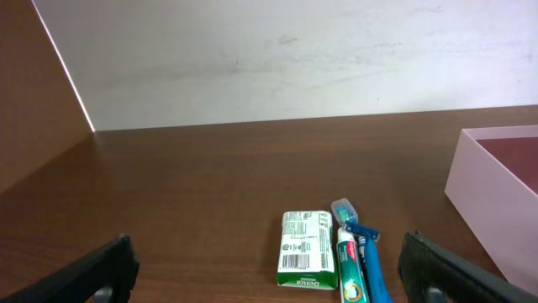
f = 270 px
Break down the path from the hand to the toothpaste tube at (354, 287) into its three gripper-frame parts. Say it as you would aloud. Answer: Eight centimetres to the right / fourteen centimetres down / nine centimetres forward.
